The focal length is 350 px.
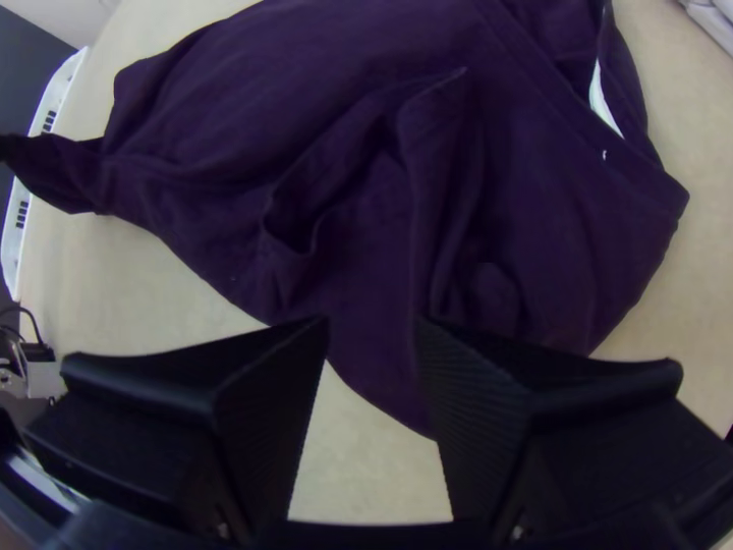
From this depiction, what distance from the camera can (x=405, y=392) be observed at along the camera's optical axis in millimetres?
163

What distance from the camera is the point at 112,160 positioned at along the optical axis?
0.23 meters

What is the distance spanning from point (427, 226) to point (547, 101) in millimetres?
85

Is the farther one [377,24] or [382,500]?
[382,500]

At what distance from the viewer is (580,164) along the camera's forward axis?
5.11 inches

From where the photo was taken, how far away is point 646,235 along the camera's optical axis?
115mm

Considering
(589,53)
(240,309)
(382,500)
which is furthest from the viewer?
(240,309)

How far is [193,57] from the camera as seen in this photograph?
0.23m

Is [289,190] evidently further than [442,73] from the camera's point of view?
Yes

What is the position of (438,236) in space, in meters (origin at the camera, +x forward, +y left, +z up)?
(0.147, -0.031, 0.016)

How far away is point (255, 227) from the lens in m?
0.20

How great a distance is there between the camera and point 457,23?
137mm

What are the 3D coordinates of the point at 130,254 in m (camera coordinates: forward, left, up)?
(0.269, 0.217, 0.013)

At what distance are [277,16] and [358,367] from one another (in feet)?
0.74

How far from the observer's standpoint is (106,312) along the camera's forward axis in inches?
11.12

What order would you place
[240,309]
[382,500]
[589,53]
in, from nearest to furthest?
[589,53] → [382,500] → [240,309]

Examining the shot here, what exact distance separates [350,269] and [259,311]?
0.06 meters

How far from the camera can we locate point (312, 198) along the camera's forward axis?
178 millimetres

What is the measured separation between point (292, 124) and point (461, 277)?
0.396 feet

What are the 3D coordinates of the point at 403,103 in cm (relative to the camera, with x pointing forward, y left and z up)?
(15.4, -1.8, 8.2)

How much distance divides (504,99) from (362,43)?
80 mm

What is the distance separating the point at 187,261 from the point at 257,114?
0.11 m
